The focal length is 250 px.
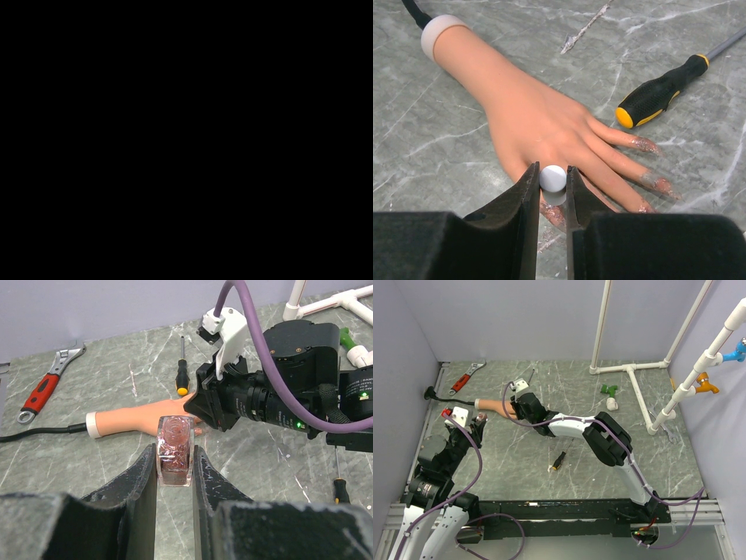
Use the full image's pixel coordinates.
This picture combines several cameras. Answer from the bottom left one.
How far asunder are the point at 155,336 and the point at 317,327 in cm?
49.4

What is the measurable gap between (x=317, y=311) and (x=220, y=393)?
557 mm

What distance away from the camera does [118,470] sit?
1.457 ft

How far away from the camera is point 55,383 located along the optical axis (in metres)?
0.565

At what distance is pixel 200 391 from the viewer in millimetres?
345

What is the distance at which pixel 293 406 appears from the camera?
0.173 meters

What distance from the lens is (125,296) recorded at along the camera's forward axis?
600 millimetres

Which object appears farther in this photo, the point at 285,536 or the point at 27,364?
the point at 27,364

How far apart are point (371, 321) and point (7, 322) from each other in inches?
34.98

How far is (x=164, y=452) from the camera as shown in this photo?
0.456ft

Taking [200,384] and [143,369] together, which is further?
[143,369]

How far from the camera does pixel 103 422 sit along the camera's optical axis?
0.454 meters

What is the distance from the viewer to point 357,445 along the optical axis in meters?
0.242

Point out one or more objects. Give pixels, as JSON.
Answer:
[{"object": "square glass polish bottle", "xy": [175, 431]}]

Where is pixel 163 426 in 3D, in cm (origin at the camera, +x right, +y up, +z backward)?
(-1.3, -0.4, -14.7)

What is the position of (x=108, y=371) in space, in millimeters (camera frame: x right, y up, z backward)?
(-181, 112, -588)

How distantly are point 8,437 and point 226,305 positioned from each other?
61.2 cm

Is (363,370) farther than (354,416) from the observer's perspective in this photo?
Yes
